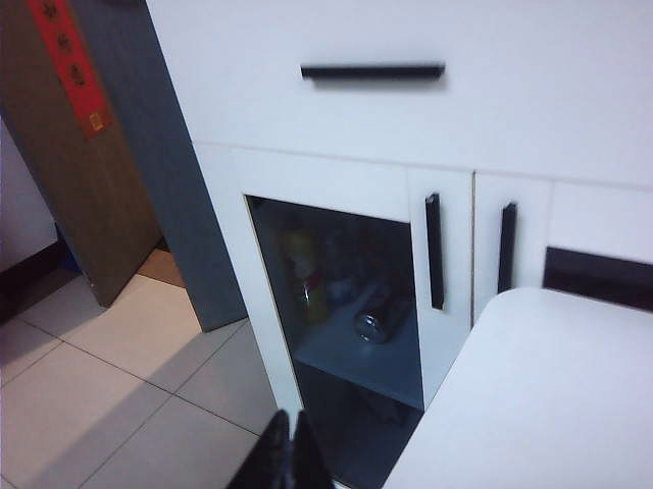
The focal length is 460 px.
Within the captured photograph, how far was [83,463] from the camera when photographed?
1319 millimetres

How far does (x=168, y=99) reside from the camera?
1207 mm

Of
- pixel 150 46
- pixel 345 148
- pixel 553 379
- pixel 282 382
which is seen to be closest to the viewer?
pixel 553 379

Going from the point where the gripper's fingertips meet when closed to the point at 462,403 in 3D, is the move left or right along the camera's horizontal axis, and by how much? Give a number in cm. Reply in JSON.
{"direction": "right", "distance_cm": 10.8}

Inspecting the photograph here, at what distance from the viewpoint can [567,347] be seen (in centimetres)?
38.7

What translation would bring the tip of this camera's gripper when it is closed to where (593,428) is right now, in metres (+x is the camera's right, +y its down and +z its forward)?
(0.190, 0.092, 0.227)

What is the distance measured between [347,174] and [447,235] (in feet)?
0.430

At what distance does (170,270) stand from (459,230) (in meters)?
1.821

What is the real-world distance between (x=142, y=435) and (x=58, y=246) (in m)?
1.341

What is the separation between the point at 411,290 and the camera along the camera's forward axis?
0.602m

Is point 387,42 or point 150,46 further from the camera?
point 150,46

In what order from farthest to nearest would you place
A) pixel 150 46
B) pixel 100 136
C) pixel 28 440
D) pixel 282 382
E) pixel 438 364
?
pixel 100 136 > pixel 28 440 > pixel 150 46 > pixel 282 382 > pixel 438 364

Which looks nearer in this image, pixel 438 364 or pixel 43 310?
pixel 438 364

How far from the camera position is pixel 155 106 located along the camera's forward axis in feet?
3.961

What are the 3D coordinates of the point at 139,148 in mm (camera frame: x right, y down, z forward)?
(-523, -257, 1262)

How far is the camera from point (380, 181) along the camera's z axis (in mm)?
510

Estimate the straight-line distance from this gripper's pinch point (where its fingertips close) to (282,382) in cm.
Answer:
83.2

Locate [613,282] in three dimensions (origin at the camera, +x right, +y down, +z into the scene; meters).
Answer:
(0.258, 0.036, 0.427)

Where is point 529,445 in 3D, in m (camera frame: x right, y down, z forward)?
(0.135, 0.139, 0.319)

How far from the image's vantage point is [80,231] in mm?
1788

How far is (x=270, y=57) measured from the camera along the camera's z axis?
1.635 feet

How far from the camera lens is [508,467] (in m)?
0.308

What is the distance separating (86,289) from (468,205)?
2050 mm

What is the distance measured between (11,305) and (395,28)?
2.263m

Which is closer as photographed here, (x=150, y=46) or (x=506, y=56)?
(x=506, y=56)

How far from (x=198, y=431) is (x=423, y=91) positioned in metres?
1.249

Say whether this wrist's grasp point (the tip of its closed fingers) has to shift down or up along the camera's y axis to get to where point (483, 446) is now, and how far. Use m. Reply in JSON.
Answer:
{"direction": "down", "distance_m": 0.104}
